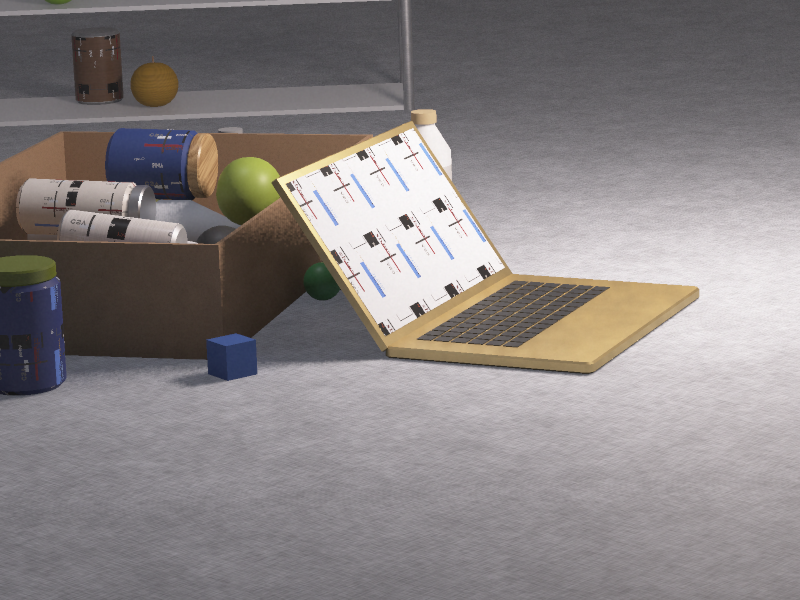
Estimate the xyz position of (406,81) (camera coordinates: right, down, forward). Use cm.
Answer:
(1.0, -32.6, 429.5)

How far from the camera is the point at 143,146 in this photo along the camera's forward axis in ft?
10.87

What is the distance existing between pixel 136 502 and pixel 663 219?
1.19m

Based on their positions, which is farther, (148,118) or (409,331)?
(148,118)

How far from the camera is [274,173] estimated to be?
327.2 centimetres

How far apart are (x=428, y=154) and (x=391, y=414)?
556 millimetres

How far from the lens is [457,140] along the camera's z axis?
405.5 centimetres

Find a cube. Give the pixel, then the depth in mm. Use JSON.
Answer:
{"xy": [231, 357], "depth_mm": 2848}

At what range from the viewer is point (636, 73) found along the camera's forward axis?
4556 millimetres

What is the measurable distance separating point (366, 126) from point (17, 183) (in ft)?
2.88

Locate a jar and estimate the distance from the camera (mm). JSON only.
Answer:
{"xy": [93, 197], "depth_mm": 3261}

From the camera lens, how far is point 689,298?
10.093 feet

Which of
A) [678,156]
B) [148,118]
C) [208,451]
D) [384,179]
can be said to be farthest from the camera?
[148,118]

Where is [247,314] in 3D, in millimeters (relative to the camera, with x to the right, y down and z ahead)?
(-159, 15, 2998)

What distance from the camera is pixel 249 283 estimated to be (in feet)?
9.85

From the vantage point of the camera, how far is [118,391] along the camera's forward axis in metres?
2.83

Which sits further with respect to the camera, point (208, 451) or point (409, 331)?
point (409, 331)

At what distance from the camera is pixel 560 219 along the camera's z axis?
3.52 metres

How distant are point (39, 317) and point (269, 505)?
45.7 cm
